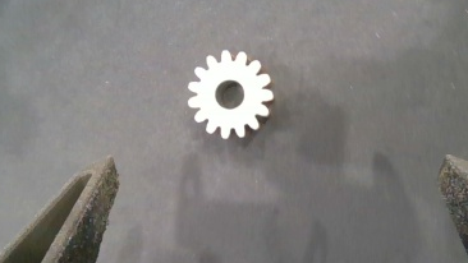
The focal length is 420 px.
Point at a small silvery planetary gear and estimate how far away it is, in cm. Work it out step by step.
Pixel: (232, 97)
Opposite edges: (206, 121), (259, 63)
Span in the image = √((259 − 206)² + (121 − 63)²) = 79 px
Physical span ≈ 3.8 cm
Depth = focal length × physical span ÷ span in the image = 420 × 3.8 ÷ 79 = 20.2 cm
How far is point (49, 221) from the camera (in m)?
0.10
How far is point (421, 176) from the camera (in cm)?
22.2
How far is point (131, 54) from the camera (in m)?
0.23
